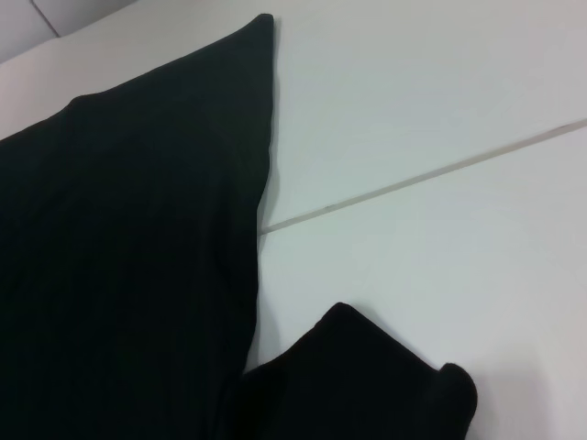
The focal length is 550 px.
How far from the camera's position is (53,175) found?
526 millimetres

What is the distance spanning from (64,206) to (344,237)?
0.910ft

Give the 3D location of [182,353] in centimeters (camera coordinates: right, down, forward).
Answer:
(-6.2, 7.0, 29.8)

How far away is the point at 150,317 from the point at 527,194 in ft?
0.724

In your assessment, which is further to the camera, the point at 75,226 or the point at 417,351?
the point at 75,226

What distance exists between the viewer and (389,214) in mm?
314

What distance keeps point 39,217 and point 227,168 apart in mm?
185

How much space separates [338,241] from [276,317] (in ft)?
0.185

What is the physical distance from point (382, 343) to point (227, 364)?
79mm

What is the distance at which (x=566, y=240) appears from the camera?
0.257 m

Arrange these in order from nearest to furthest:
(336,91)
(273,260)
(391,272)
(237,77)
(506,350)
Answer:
(506,350), (391,272), (273,260), (336,91), (237,77)

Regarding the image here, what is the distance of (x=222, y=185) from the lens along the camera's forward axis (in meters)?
0.399

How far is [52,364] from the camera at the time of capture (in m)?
0.341

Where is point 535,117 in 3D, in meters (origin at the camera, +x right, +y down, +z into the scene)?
(0.136, -0.060, 0.322)

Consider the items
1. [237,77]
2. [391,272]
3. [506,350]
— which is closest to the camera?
[506,350]

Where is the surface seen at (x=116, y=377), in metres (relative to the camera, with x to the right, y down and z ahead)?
(-0.100, 0.085, 0.309)

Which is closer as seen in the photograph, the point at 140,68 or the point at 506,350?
the point at 506,350

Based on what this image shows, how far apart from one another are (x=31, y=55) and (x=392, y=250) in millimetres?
772

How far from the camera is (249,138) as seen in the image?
43.1cm

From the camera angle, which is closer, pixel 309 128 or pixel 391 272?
pixel 391 272

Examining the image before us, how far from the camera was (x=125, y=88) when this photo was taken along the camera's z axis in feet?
1.953

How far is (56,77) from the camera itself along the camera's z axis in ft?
2.415

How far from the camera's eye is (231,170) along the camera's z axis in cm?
40.9
